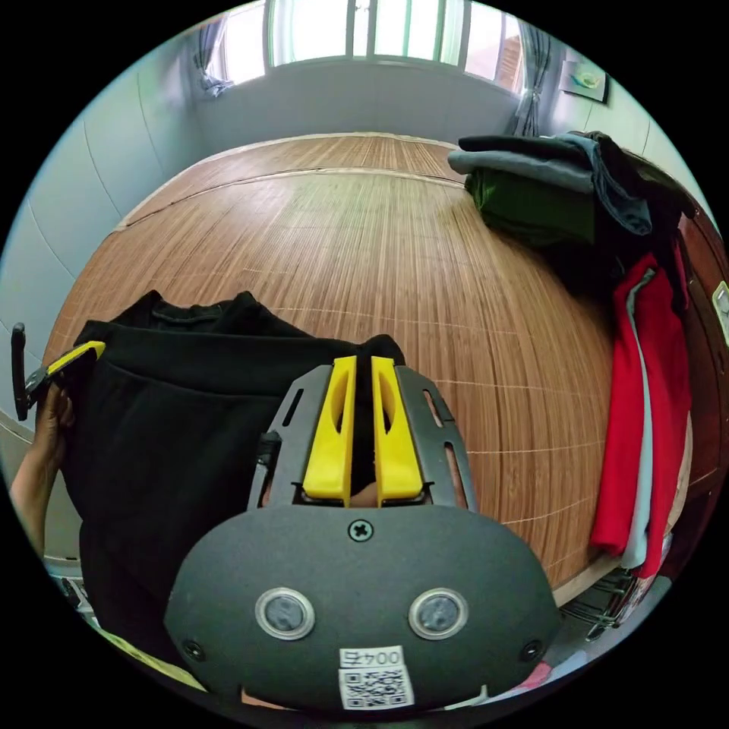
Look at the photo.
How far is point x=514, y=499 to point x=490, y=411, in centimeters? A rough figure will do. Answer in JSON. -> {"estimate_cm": 10}
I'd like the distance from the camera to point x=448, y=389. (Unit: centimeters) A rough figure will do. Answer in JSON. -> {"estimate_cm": 21}
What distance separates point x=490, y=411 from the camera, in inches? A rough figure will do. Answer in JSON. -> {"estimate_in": 8}
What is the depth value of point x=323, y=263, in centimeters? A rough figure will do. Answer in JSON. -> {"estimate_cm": 28}
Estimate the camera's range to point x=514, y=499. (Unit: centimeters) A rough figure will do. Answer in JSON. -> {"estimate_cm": 16}
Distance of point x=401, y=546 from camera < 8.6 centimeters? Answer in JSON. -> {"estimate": true}
